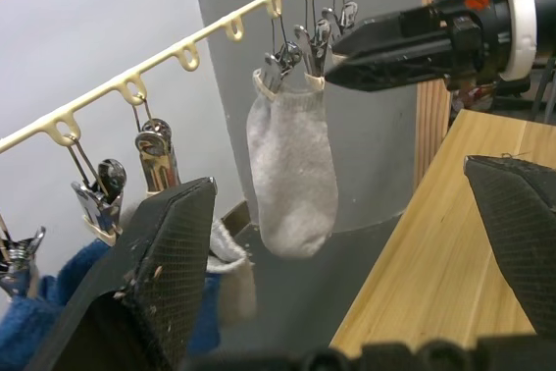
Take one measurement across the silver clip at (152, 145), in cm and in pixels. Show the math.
True span ≈ 1.7 cm
Edges: (137, 149), (172, 142)
Span in pixels = √((172 - 137)² + (149 - 142)²) = 36 px
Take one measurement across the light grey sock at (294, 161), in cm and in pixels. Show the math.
True span ≈ 6.4 cm
Edges: (251, 167), (331, 157)
Span in pixels = √((331 - 251)² + (167 - 157)²) = 81 px
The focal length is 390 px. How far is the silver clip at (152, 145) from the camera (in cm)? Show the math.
Depth = focal length · true span / span in pixels = 390 · 1.7 / 36 = 18.4 cm
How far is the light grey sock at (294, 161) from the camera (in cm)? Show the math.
Depth = focal length · true span / span in pixels = 390 · 6.4 / 81 = 30.8 cm
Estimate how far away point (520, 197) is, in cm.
8.1
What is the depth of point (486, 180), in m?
0.098
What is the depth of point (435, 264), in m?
0.367
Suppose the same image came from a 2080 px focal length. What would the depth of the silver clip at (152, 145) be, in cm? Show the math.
Depth = focal length · true span / span in pixels = 2080 · 1.7 / 36 = 98.2 cm
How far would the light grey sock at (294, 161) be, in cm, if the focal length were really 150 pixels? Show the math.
Depth = focal length · true span / span in pixels = 150 · 6.4 / 81 = 11.9 cm
